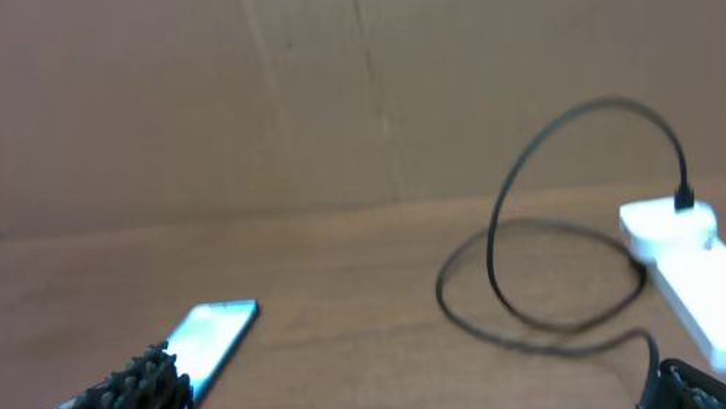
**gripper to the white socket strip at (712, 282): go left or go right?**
Right

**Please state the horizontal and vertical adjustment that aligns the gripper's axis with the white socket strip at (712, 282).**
Right 21.0 cm / down 12.2 cm

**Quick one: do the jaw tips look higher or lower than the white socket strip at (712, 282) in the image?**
Lower

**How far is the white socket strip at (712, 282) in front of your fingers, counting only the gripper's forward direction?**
22.1 cm

